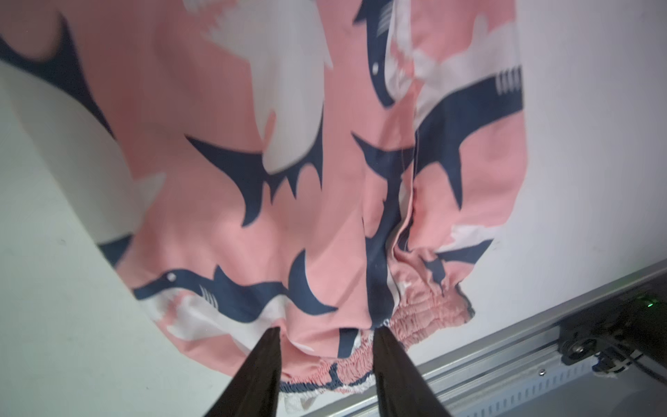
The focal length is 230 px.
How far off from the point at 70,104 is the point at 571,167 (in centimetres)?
38.6

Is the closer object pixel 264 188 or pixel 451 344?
pixel 264 188

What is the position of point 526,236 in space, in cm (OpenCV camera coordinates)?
(19.7, 2.9, 23.4)

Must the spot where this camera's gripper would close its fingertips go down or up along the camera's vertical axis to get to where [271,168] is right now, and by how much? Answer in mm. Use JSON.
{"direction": "up", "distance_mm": 74}

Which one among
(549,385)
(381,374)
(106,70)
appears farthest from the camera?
(549,385)

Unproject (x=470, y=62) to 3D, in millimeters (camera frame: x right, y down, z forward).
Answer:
(90, -87, 151)

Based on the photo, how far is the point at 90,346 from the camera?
0.181 meters

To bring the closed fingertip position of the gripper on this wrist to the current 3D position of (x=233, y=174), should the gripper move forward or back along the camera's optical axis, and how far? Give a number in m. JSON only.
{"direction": "forward", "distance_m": 0.063}

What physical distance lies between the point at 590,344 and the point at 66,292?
53.8 centimetres

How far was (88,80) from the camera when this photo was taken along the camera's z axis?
5.18 inches

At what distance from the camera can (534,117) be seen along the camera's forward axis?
0.193 metres

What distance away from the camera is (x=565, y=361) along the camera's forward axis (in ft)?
0.992

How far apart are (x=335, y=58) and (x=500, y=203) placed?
15.7cm

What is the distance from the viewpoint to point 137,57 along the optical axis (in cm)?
13.3

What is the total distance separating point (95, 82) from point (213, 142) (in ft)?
0.221

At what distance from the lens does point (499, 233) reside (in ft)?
0.738

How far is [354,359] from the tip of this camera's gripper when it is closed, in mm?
145

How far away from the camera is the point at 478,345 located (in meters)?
0.270

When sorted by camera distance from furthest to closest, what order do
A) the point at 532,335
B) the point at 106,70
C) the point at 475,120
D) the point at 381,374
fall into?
the point at 532,335, the point at 475,120, the point at 106,70, the point at 381,374

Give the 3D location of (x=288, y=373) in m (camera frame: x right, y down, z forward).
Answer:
(-0.037, 0.137, 0.203)

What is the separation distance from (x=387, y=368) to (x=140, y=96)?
0.600 feet

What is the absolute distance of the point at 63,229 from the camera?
0.502 ft

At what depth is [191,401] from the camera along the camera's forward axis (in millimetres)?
216

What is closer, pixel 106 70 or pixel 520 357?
pixel 106 70

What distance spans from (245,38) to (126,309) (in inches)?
7.88

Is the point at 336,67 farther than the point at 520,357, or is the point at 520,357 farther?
the point at 520,357

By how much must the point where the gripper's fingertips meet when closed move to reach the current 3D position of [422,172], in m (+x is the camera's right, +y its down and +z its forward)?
(0.065, -0.073, 0.070)
